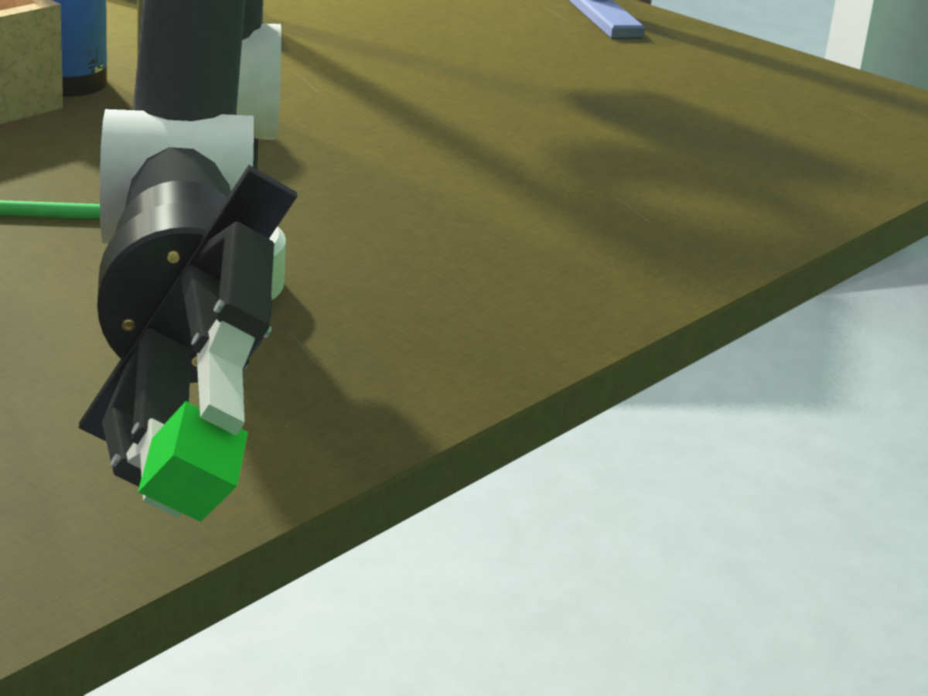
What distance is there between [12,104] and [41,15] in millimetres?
64

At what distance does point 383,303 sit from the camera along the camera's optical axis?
1.019 meters

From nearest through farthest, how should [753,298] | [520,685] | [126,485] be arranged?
[126,485]
[753,298]
[520,685]

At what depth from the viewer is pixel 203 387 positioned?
1.973 ft

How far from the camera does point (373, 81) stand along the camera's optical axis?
135.6cm

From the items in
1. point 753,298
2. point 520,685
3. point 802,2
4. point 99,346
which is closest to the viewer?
point 99,346

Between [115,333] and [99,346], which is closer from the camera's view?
[115,333]

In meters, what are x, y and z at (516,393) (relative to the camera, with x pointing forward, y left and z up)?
(0.937, -0.027, -0.024)

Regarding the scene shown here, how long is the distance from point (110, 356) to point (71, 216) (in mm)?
177

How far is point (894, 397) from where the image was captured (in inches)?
109.83

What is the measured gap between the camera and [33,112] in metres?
1.233

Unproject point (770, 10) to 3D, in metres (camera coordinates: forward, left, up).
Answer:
(4.666, -0.803, 0.885)

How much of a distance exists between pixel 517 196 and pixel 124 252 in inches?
20.57

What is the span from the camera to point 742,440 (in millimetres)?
2630

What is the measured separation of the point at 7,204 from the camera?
1076 millimetres

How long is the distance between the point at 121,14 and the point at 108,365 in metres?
0.602

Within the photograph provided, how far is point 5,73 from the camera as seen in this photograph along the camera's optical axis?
1202 millimetres

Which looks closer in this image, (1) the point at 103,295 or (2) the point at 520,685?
(1) the point at 103,295

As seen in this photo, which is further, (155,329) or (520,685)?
(520,685)

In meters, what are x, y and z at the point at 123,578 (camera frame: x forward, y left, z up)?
(0.762, 0.146, -0.099)

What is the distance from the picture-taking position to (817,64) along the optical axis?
1.487 m

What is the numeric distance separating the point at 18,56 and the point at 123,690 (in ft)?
3.256

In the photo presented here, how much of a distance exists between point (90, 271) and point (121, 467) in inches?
15.89
